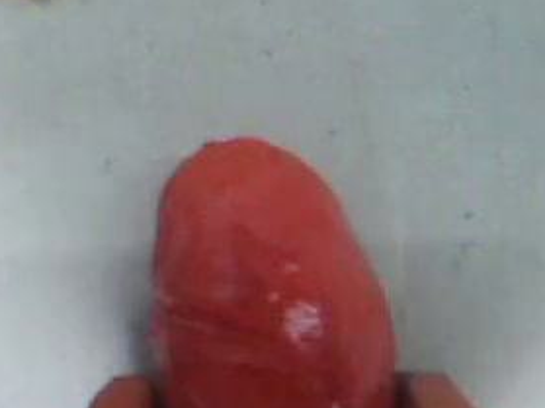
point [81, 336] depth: 131 millimeters.
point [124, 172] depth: 128 millimeters.
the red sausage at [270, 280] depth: 106 millimeters.
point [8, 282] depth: 131 millimeters.
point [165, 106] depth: 126 millimeters.
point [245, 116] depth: 126 millimeters.
